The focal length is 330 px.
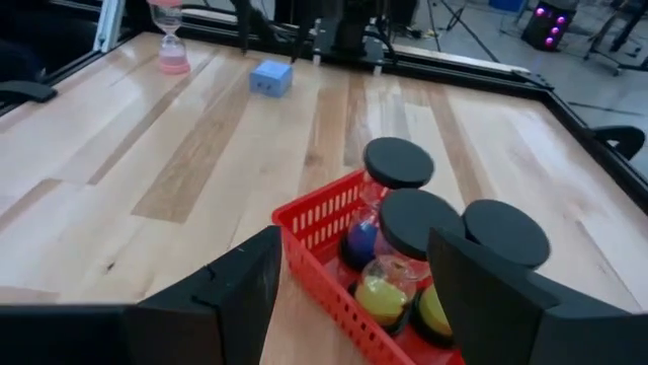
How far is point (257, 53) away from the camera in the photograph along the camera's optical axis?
57.3cm

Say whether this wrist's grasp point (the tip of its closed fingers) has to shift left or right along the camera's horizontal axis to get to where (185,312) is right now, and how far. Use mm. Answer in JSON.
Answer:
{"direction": "left", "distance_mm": 31}

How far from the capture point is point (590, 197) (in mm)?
394

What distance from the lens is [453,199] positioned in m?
0.352

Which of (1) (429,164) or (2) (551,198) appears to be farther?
(2) (551,198)

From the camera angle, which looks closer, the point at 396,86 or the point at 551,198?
the point at 551,198

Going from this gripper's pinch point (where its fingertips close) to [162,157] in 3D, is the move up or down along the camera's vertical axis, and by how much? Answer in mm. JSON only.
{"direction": "up", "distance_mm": 45}

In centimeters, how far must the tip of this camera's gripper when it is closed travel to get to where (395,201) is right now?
7.7

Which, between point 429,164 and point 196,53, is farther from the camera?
point 196,53

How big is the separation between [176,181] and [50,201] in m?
0.098

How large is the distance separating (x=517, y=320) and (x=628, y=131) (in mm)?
573

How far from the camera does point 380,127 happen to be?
0.442 m

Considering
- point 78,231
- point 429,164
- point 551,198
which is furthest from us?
point 551,198

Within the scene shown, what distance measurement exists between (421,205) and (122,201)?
249 mm

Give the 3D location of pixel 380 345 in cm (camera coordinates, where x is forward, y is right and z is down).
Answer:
(17.8, 3.1, 8.8)

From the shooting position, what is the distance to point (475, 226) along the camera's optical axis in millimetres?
175

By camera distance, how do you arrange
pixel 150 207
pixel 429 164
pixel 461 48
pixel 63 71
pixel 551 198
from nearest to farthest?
1. pixel 429 164
2. pixel 150 207
3. pixel 551 198
4. pixel 63 71
5. pixel 461 48

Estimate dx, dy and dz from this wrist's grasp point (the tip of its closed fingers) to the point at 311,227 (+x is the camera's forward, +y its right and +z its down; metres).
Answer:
(0.146, -0.020, 0.016)

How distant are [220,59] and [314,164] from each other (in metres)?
0.295

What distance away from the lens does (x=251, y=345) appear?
7.7cm

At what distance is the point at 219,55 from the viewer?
542 mm

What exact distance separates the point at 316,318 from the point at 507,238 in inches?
5.29

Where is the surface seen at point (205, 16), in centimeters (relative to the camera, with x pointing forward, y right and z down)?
(62.2, -22.6, -31.7)

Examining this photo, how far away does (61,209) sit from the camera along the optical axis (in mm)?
266

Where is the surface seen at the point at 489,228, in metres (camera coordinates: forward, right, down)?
(0.175, 0.088, 0.024)

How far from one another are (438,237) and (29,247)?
286 mm

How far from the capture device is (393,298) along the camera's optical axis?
0.210 metres
